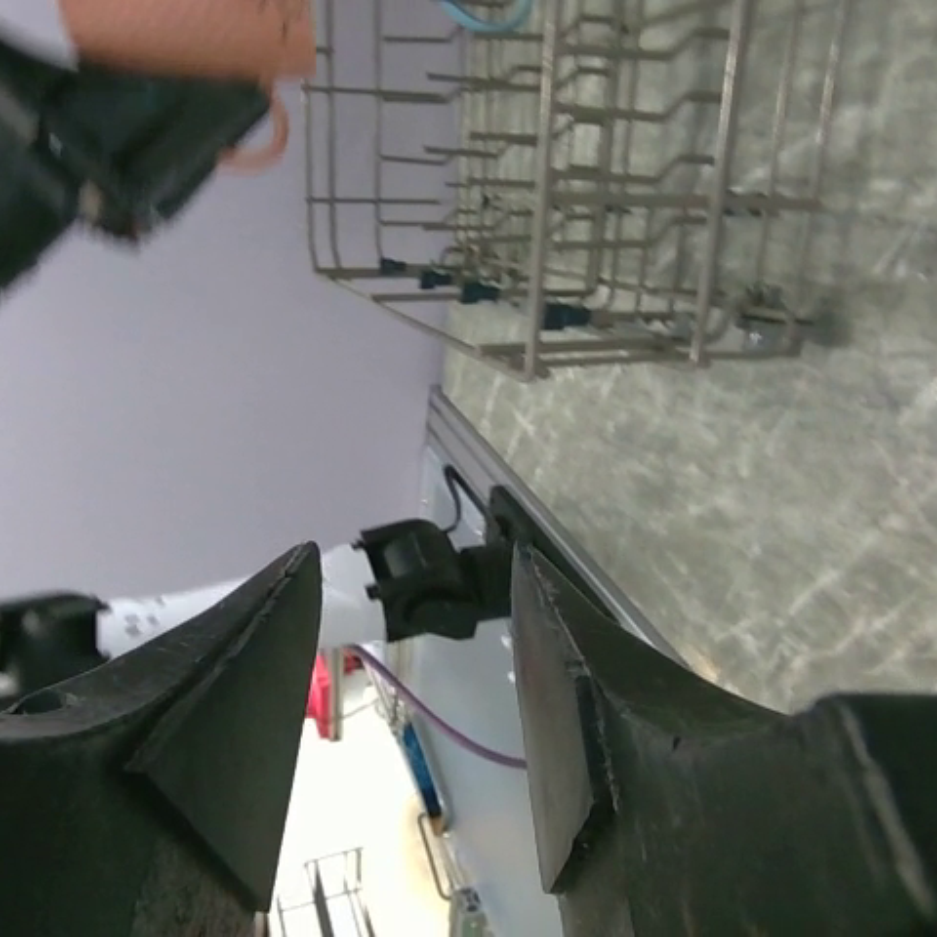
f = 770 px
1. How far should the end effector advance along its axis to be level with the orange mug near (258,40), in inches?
10.7
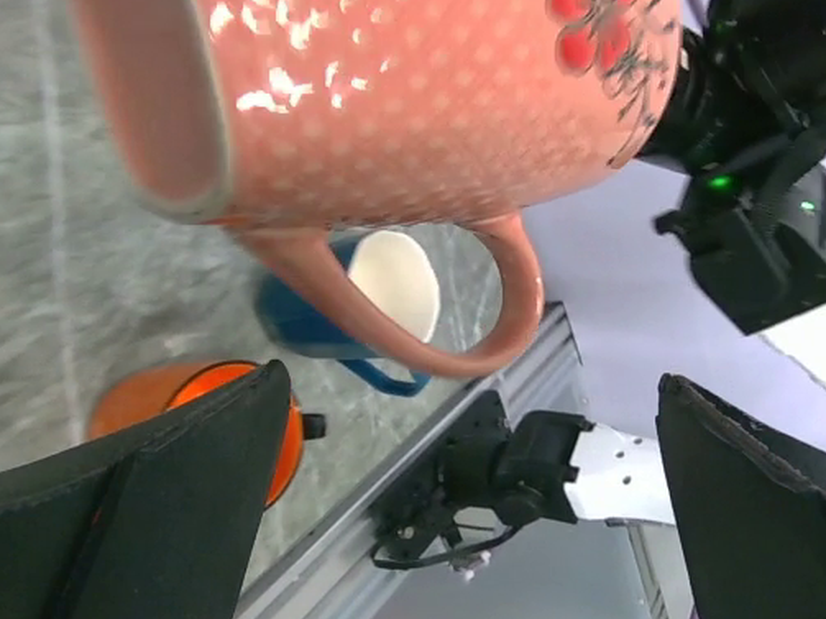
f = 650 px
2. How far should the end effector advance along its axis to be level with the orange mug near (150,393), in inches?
3.7
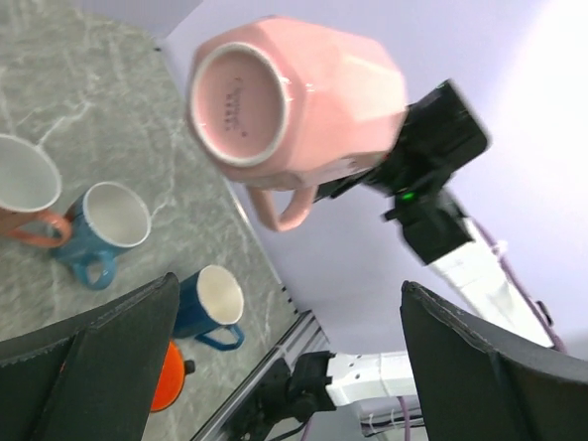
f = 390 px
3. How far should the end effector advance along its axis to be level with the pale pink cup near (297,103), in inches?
2.0
